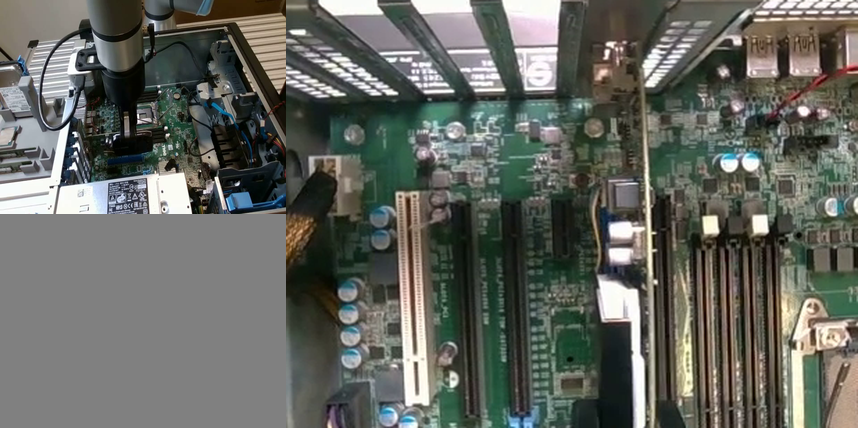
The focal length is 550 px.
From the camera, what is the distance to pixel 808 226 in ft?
0.78

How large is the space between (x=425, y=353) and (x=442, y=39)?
0.13 metres

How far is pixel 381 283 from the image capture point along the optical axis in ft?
0.75

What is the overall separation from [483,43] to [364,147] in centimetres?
9.8

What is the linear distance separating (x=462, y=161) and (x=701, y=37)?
0.12 m

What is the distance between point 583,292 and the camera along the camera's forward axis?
0.770 ft

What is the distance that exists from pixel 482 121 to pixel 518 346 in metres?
0.10

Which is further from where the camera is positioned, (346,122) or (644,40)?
(346,122)

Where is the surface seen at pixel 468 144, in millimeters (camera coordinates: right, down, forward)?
(-44, -29, 232)

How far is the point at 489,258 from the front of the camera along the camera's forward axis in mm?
232

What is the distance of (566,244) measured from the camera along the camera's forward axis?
0.756 ft

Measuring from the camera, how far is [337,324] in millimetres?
230

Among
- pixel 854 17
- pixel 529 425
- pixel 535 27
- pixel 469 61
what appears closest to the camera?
pixel 535 27

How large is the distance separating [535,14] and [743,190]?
138 millimetres

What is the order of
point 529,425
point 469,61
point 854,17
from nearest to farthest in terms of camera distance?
point 469,61, point 854,17, point 529,425

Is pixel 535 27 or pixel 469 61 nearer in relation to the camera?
pixel 535 27

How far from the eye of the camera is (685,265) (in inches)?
9.24

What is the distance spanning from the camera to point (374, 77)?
0.19 meters

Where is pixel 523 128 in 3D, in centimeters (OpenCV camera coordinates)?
(-2.0, -3.7, 23.2)

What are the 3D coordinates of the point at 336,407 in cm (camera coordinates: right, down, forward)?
(-8.9, 7.3, 20.6)

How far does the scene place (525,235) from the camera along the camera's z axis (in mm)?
232

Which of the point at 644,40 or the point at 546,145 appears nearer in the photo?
the point at 644,40

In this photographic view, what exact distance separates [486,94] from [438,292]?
0.278 feet
